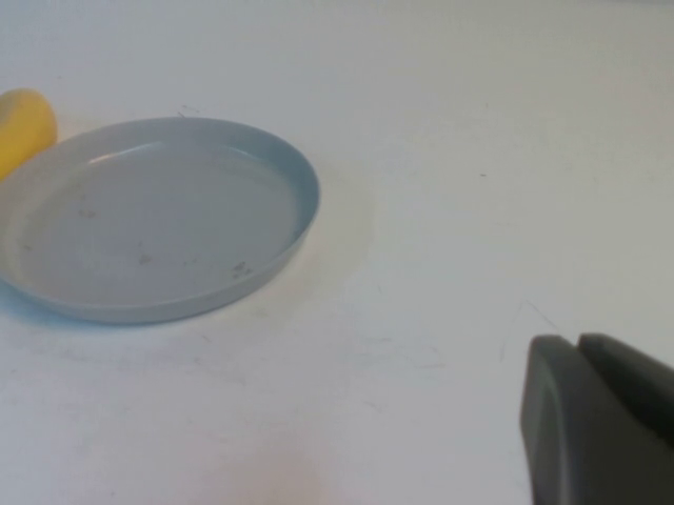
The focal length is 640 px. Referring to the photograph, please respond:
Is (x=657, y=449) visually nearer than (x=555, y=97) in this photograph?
Yes

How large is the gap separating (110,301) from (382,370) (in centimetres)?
14.4

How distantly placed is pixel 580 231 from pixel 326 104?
21.2cm

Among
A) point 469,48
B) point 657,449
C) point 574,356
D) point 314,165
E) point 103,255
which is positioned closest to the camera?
point 657,449

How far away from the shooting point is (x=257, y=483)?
25.8cm

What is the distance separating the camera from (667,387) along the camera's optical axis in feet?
0.307

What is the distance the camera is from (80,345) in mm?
312

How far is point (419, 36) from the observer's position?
1.893ft

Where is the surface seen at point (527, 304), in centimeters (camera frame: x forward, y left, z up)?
(33.0, -9.9, -2.0)

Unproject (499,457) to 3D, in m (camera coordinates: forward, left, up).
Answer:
(0.267, -0.068, -0.079)

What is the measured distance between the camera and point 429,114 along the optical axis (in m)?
0.474

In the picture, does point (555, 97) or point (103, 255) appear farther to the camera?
point (555, 97)

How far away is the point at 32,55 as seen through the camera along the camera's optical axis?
0.550 metres

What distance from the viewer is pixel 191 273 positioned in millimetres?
344

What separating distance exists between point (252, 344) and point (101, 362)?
7.1cm

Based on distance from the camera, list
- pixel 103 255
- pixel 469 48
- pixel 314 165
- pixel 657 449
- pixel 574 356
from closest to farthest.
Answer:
1. pixel 657 449
2. pixel 574 356
3. pixel 103 255
4. pixel 314 165
5. pixel 469 48

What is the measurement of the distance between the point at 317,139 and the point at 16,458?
0.907 ft

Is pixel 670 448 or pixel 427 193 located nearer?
pixel 670 448

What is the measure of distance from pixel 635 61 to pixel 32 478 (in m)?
0.531

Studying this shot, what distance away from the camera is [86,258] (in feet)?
1.157

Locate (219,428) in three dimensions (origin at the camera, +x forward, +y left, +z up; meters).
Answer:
(0.277, 0.050, -0.070)

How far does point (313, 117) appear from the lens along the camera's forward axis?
47.2 centimetres

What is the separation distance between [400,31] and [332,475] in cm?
44.6
